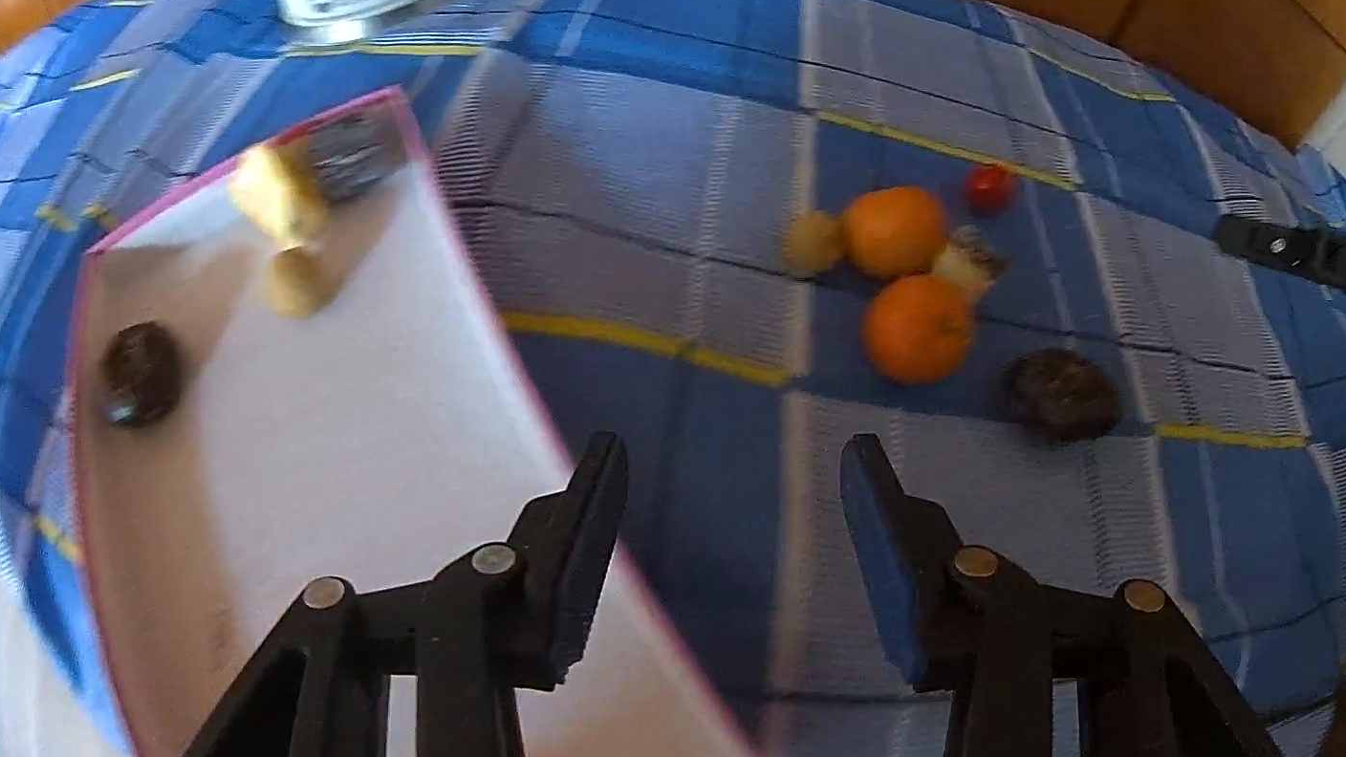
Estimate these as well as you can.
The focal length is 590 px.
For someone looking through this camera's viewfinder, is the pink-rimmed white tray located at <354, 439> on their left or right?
left
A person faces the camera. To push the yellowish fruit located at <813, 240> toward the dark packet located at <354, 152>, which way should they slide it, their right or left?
right
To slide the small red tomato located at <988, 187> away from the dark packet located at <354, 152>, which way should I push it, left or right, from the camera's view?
right
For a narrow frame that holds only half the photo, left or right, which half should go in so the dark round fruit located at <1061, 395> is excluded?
left
